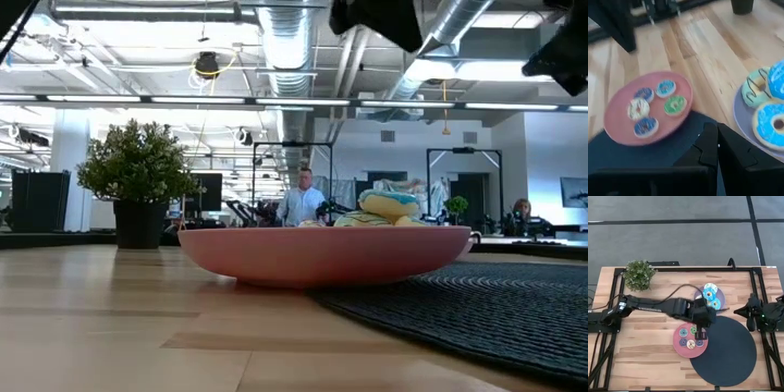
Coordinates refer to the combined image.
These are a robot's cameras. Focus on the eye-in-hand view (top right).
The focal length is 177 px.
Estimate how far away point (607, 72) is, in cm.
53.2
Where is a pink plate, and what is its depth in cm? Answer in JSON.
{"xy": [614, 117], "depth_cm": 38.4}
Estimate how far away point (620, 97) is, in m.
0.418
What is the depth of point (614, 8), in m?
0.174
